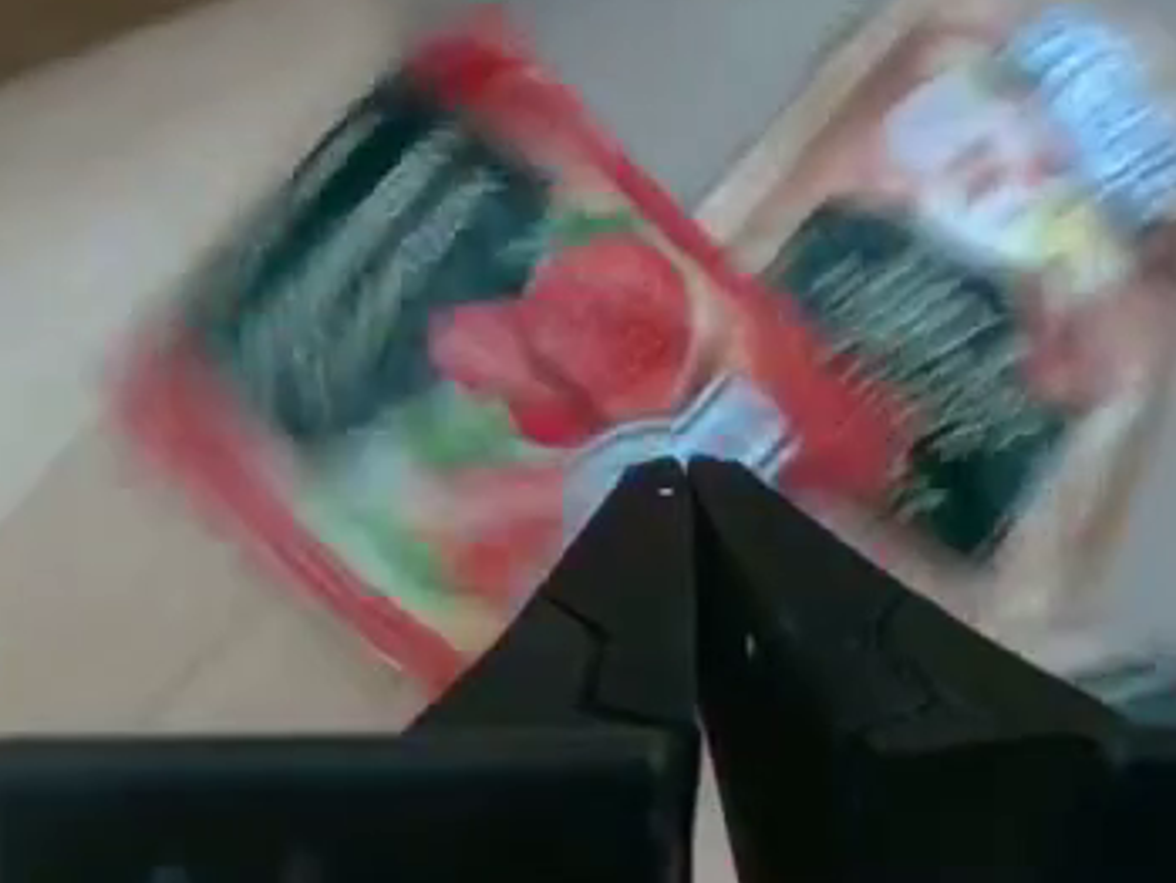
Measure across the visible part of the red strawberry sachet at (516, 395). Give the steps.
Physical span ≈ 6.2 cm
Opposite edges: (316, 596), (688, 224)
Span in the image = √((688 − 316)² + (596 − 224)²) = 526 px
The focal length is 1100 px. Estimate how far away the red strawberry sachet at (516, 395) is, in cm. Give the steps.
Depth = focal length × physical span / span in the image = 1100 × 6.2 / 526 = 13.0 cm
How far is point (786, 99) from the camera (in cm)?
14.1
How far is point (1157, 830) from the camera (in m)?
0.035
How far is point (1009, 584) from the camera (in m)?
0.138
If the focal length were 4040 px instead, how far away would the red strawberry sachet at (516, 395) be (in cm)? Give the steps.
Depth = focal length × physical span / span in the image = 4040 × 6.2 / 526 = 47.6 cm
